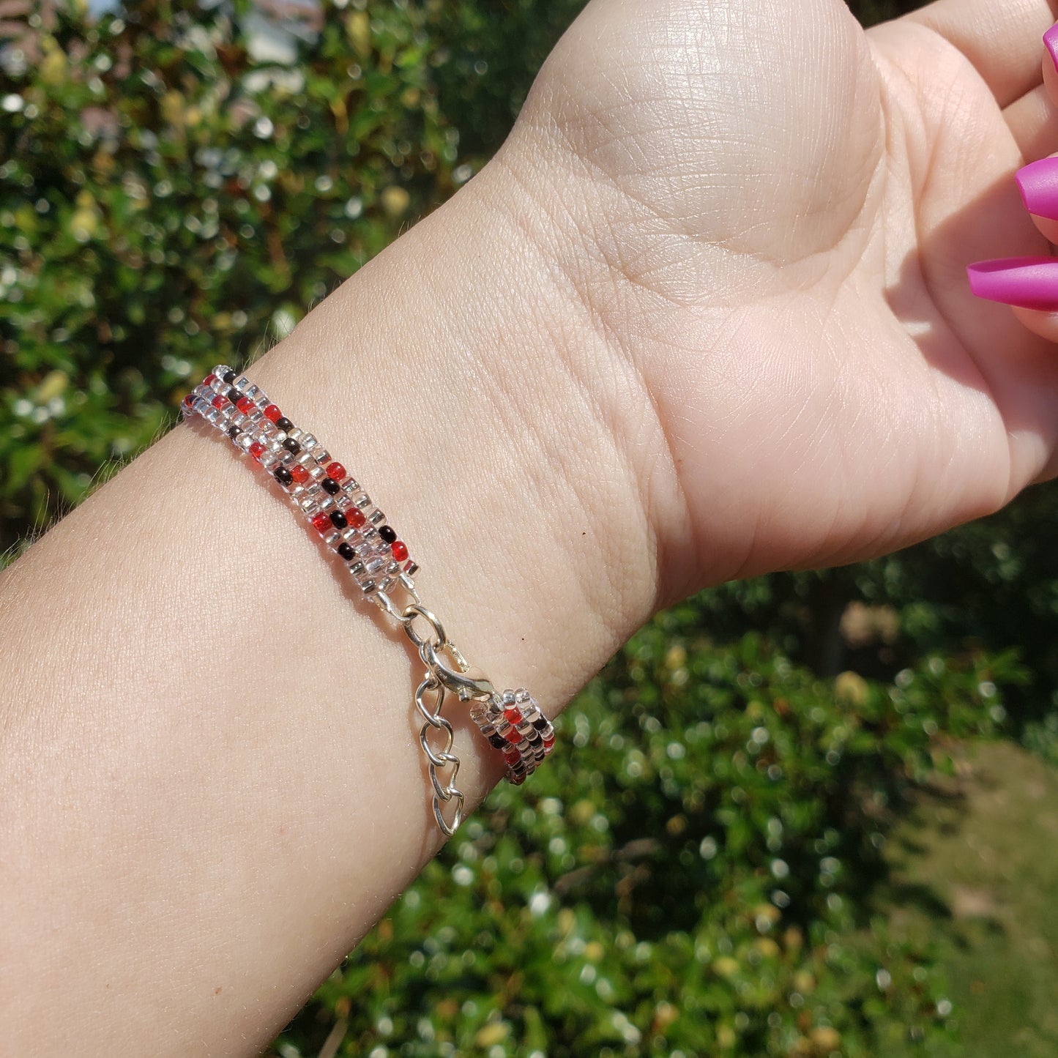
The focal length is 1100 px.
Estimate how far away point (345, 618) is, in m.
0.125
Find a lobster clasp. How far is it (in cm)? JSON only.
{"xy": [457, 674], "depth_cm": 12.4}
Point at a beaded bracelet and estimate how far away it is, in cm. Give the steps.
Position in the image: (378, 580)
Opposite edges: (222, 364), (520, 783)
Apparent size = sqrt((520 - 222)^2 + (783 - 364)^2) = 514 px
Actual size ≈ 5.8 cm
Distance from the camera = focal length * actual size / apparent size = 1100 * 5.8 / 514 = 12.4 cm
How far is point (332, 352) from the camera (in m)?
0.133
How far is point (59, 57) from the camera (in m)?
0.168
